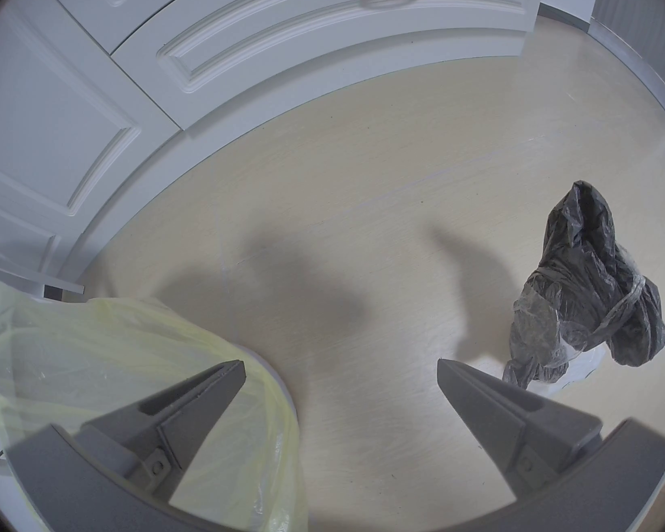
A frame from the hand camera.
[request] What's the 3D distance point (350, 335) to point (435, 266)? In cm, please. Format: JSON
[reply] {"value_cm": 12.0}
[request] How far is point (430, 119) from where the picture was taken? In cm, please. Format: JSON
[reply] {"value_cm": 26.4}
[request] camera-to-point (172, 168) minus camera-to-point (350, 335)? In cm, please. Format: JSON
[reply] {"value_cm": 11.3}
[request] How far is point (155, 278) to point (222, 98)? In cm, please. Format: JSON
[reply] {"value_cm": 33.0}
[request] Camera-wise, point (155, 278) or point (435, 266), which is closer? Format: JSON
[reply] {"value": "point (435, 266)"}
